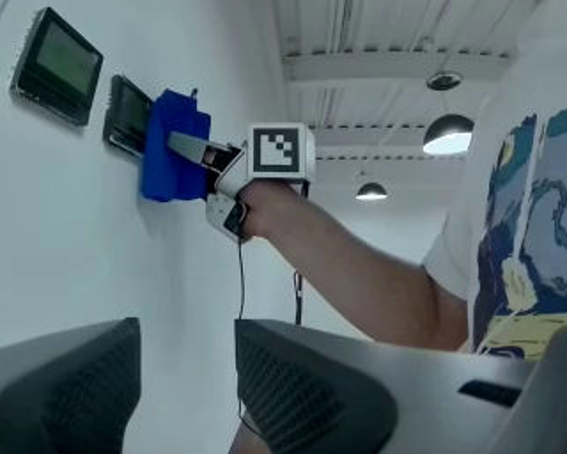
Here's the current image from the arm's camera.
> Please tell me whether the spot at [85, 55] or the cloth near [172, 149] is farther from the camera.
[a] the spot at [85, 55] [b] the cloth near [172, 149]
[b]
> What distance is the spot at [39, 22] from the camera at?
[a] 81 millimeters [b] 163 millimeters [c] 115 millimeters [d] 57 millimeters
[c]
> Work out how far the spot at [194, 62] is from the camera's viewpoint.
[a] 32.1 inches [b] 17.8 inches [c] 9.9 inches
[b]
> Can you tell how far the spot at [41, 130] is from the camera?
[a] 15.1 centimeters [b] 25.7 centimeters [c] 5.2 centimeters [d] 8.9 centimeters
[a]
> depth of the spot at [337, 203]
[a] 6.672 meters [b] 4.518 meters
[b]
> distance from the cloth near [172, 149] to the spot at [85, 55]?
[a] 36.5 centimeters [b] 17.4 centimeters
[b]
